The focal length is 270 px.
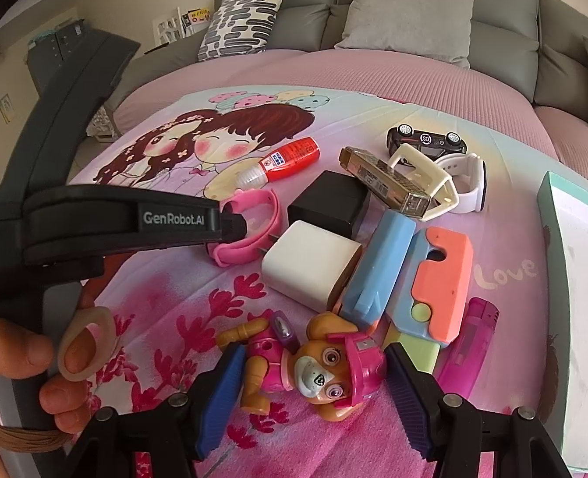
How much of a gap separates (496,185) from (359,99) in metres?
0.23

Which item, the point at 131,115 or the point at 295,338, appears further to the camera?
the point at 131,115

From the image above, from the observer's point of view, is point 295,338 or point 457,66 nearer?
point 295,338

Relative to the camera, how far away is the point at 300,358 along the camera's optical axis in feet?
0.33

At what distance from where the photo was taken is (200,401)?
0.07 m

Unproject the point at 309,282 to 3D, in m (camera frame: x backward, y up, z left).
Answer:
(-0.133, -0.022, -0.008)

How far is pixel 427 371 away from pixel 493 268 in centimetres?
9.1

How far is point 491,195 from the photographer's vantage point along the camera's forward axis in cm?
18.5

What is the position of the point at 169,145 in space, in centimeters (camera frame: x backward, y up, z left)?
(-32.4, 13.1, 16.9)

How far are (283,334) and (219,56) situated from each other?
122.4 centimetres

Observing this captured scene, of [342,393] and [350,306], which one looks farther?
[350,306]

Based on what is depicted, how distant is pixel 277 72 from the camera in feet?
1.80

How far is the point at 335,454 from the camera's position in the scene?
9.2cm

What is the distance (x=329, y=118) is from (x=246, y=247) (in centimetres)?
20.8

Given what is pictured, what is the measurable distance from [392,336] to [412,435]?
0.193ft

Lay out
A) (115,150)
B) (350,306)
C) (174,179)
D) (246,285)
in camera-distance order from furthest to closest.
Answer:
(115,150)
(174,179)
(246,285)
(350,306)

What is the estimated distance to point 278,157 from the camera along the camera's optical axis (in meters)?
0.22

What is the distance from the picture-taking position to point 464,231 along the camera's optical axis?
16.6cm

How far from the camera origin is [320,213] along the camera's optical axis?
15.8 cm

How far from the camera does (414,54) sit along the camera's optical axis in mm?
584

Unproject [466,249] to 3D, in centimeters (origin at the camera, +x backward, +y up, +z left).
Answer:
(-13.5, -0.3, -10.1)

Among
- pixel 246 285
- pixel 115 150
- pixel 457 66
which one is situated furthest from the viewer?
pixel 457 66

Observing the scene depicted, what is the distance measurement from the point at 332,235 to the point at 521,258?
140 millimetres
